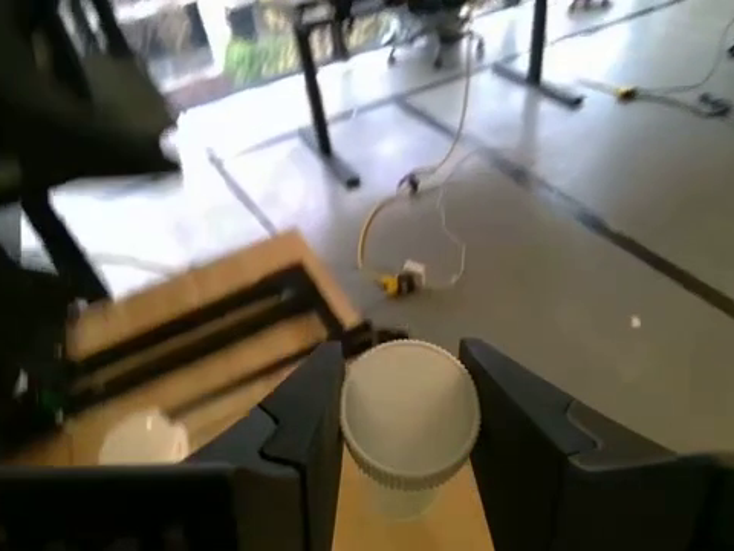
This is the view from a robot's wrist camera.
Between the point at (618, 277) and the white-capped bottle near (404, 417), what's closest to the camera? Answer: white-capped bottle near (404, 417)
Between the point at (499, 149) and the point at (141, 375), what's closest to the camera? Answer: point at (141, 375)
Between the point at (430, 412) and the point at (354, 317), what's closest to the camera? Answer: point at (430, 412)
